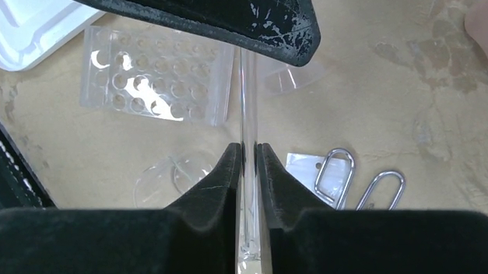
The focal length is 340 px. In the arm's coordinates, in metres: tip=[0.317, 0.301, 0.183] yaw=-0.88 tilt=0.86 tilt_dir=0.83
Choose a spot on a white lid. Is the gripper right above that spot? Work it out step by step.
White lid: pixel (25, 19)
Spot straight below the gripper: (279, 121)
Offset right in the image: about -0.263 m
Offset up in the image: about 0.104 m
Image right, in the arm's axes = (cos(yaw), sin(yaw)) = (cos(-0.88), sin(-0.88)) = (0.637, -0.771)
Image up, in the arm's axes = (-sin(yaw), cos(yaw)) = (0.771, 0.637)
Move = offset right * image right + offset up * image up = -0.263 * (0.637, -0.771) + 0.104 * (0.771, 0.637) = (-0.087, 0.269) m
Goal = tip + move = (0.317, 0.301) + (-0.087, 0.269) = (0.230, 0.570) m
Distance to move = sqrt((-0.087)^2 + 0.269^2) = 0.283 m
Lined up (within 0.02 m)? 0.283 >= 0.02, so no
